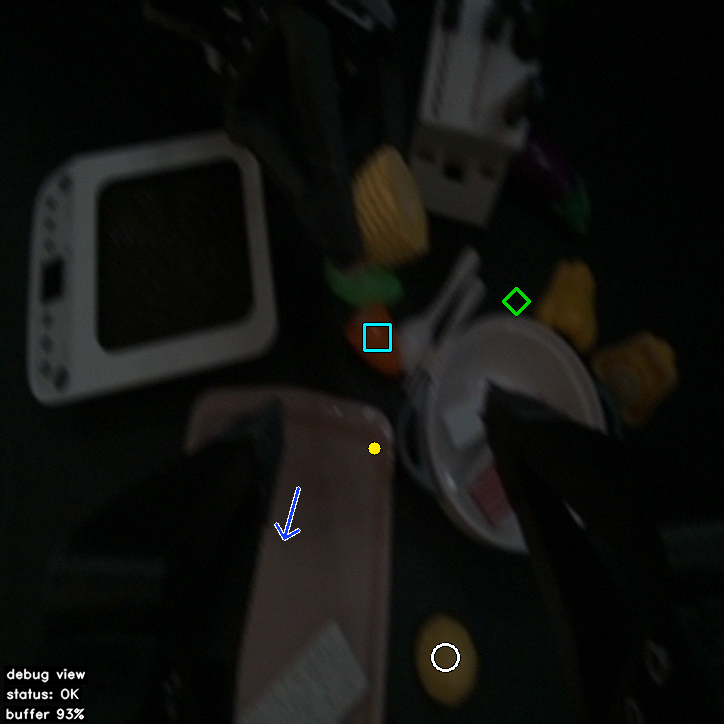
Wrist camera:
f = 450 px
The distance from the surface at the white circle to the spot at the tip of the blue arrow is twelve centimetres.
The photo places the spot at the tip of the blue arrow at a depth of thirty centimetres.
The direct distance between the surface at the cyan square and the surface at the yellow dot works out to six centimetres.
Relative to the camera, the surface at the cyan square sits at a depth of thirty-two centimetres.
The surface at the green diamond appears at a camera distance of thirty-seven centimetres.
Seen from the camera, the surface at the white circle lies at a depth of twenty-seven centimetres.
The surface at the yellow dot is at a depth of thirty-three centimetres.
